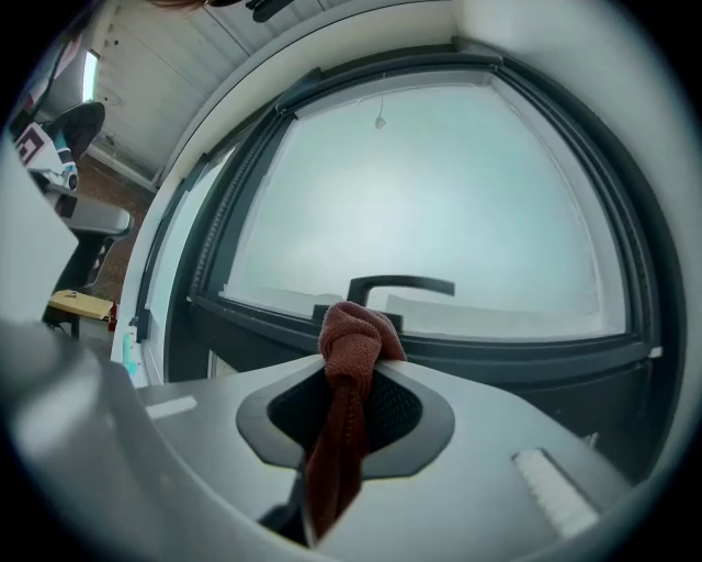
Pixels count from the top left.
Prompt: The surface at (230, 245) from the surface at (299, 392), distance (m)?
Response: 0.465

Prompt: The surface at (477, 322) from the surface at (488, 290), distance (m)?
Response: 0.044

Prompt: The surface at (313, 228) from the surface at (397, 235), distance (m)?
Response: 0.162

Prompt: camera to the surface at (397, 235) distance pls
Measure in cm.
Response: 24.3

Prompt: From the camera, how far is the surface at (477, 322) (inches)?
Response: 6.8

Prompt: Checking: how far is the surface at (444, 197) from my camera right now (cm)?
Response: 23.0

